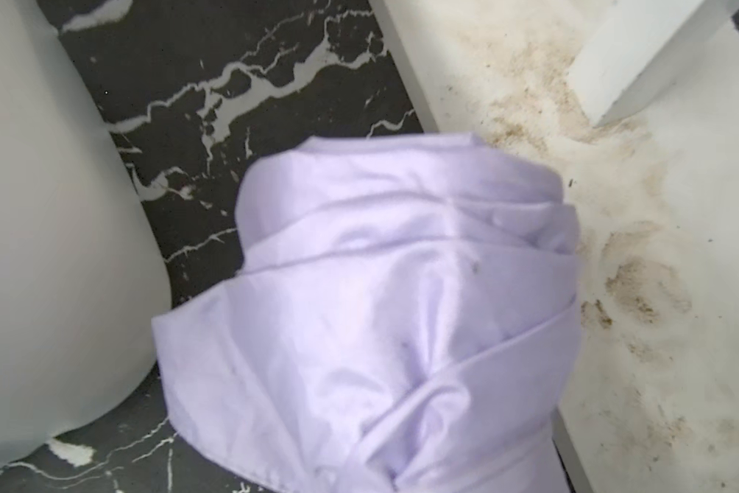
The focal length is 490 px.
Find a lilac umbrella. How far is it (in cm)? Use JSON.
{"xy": [366, 371], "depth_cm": 7.2}
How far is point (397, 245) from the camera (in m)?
0.073
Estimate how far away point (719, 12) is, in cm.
15.6
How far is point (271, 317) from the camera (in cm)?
7.8
